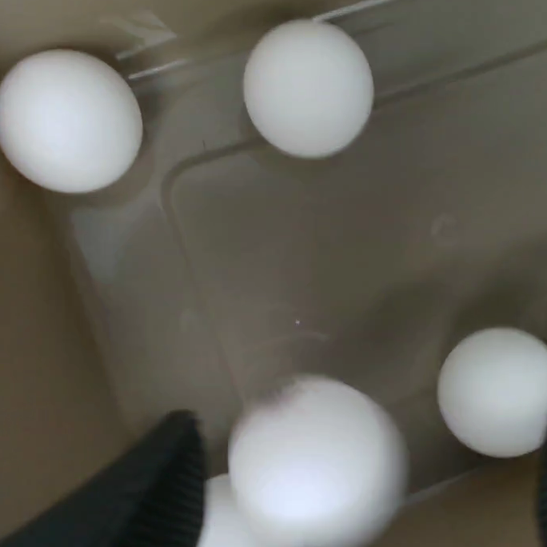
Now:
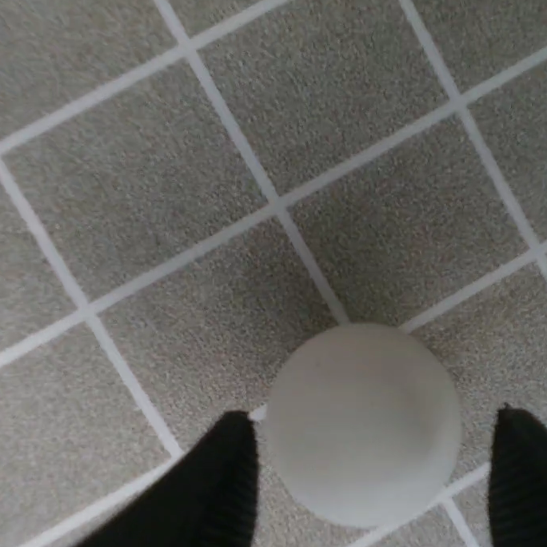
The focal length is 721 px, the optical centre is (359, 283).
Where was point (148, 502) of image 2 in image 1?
on the gripper
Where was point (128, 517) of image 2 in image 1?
on the gripper
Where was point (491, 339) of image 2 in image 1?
out of view
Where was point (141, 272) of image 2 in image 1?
out of view
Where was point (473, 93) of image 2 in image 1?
out of view
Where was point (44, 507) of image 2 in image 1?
out of view
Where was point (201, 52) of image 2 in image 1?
out of view
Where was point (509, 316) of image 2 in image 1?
out of view
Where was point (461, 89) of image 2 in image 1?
out of view
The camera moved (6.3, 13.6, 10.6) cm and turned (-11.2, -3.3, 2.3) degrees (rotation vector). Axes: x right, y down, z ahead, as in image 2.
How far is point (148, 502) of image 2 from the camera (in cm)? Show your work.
Match in image 1: it moves with the camera, so can't triangulate
Estimated depth ≈ 8.6 cm
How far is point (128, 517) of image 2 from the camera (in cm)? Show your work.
Match in image 1: it moves with the camera, so can't triangulate
Estimated depth ≈ 8.3 cm
